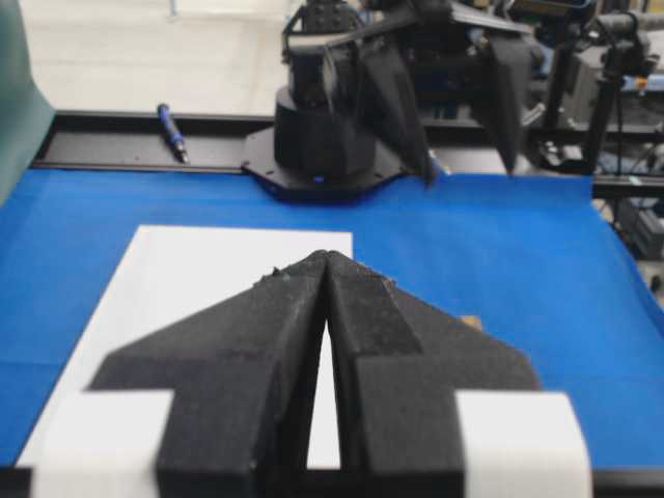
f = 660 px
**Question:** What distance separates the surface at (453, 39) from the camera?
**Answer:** 0.424 metres

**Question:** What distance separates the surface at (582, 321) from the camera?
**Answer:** 0.112 metres

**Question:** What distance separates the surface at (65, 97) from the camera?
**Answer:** 3.088 metres

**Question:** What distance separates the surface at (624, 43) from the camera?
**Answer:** 0.782 metres

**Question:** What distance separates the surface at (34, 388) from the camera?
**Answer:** 0.092 metres

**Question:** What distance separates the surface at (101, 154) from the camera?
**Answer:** 0.866 metres

